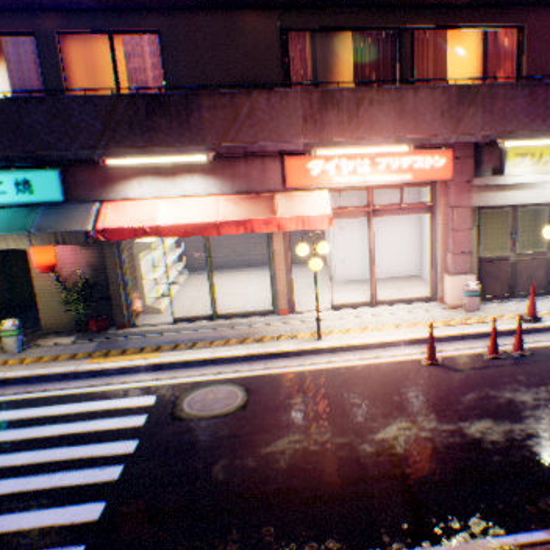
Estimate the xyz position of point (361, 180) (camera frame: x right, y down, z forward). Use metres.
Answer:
(2.13, -2.28, 11.80)

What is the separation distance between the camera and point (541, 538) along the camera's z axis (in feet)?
17.5

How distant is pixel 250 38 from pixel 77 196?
5.29 metres

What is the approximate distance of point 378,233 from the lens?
15.5 metres

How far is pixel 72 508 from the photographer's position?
7.01 m

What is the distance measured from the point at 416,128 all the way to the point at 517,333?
4.90m

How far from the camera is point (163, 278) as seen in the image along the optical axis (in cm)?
1615

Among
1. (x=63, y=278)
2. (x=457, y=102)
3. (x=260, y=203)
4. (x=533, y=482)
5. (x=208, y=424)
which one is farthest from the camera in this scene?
(x=63, y=278)

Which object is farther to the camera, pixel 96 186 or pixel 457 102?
pixel 96 186

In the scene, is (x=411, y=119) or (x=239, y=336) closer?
(x=411, y=119)

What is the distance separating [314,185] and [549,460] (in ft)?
25.1

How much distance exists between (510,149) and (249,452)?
9200 mm

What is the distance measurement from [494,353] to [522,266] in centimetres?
371

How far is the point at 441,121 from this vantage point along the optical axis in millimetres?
10478

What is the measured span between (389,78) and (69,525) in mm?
10844

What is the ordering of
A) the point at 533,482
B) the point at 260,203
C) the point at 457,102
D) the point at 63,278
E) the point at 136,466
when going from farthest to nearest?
the point at 63,278, the point at 260,203, the point at 457,102, the point at 136,466, the point at 533,482

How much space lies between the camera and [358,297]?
14111mm

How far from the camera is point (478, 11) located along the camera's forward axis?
438 inches

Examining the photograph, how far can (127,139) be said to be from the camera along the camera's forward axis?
1067cm

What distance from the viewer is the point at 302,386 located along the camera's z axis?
9.60m

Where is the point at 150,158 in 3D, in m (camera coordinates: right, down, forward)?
(-2.69, -2.62, 11.71)

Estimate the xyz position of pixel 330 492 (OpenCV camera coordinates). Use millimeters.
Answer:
(764, 2855, 6575)
